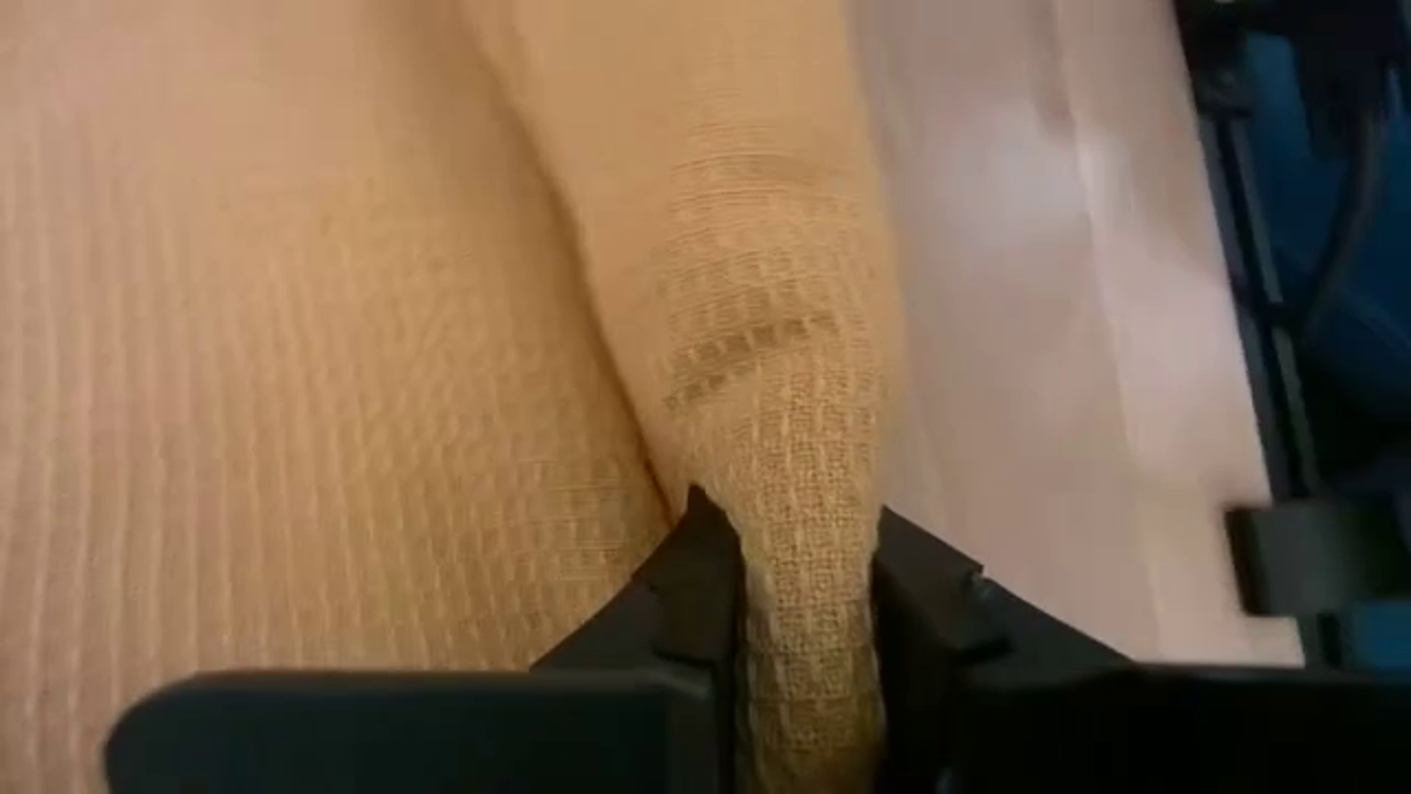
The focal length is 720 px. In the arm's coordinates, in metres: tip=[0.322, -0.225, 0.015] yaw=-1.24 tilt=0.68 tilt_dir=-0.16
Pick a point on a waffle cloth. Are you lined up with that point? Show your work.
Waffle cloth: pixel (448, 287)
Where the gripper would land if lowered straight down: (717, 538)
Gap right in the picture ~ -0.051 m
Gap up in the picture ~ 0.041 m
Picture right, in the arm's axes = (cos(yaw), sin(yaw)) = (cos(-1.24), sin(-1.24)) = (0.325, -0.946)
Picture up, in the arm's axes = (-sin(yaw), cos(yaw)) = (0.946, 0.325)
Move = gap right * picture right + gap up * picture up = -0.051 * (0.325, -0.946) + 0.041 * (0.946, 0.325) = (0.022, 0.062) m
Target = tip + move = (0.322, -0.225) + (0.022, 0.062) = (0.344, -0.163) m
Distance to move = sqrt(0.022**2 + 0.062**2) = 0.066 m
Lined up (within 0.02 m)? 0.066 >= 0.02, so no
